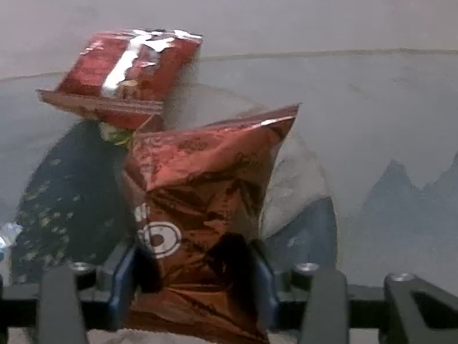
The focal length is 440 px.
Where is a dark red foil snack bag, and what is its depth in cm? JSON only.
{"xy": [195, 188], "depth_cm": 12.2}
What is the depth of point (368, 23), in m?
0.319
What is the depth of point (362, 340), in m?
0.225
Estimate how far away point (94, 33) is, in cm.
39.0
